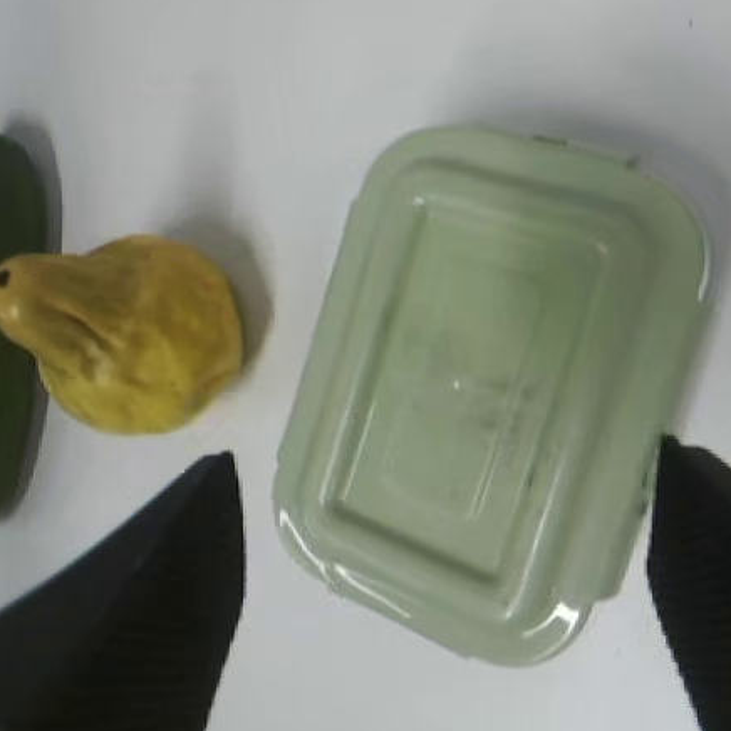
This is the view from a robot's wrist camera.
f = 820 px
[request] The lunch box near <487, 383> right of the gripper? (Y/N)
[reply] Y
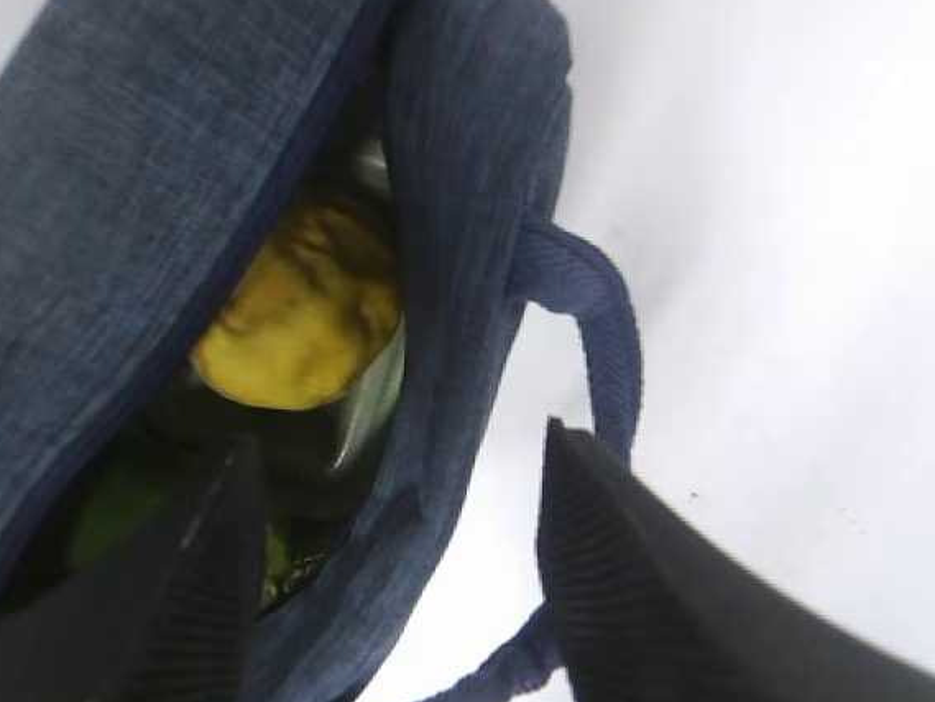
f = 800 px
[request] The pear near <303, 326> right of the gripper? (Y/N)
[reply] N
